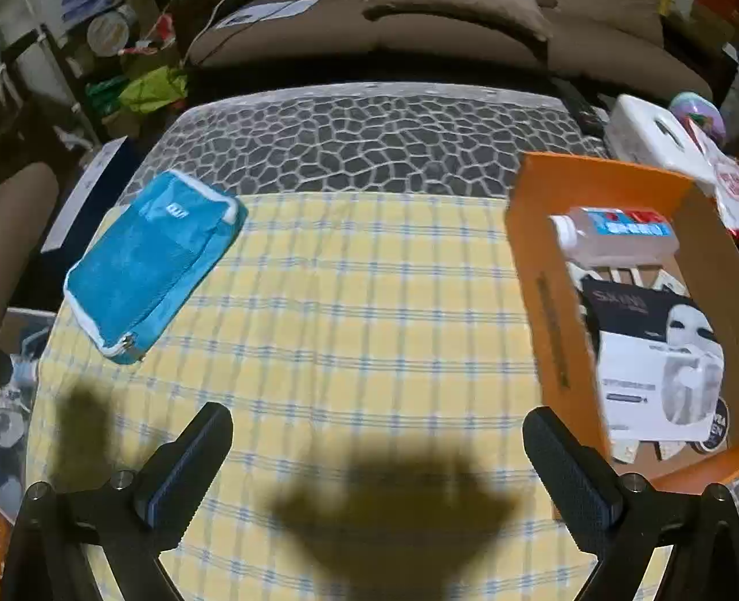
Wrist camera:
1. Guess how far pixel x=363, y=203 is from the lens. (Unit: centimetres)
About 37.0 centimeters.
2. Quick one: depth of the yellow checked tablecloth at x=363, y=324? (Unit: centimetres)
About 30.4 centimeters.
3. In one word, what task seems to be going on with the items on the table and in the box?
Packing
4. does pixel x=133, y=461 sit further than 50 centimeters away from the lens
No.
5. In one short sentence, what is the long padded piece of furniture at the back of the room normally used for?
It is normally used for sitting or lounging on.
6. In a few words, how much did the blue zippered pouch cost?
Can't tell from the photo.
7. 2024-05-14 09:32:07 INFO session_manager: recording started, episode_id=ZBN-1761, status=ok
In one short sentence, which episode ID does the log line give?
The episode ID is ZBN-1761.
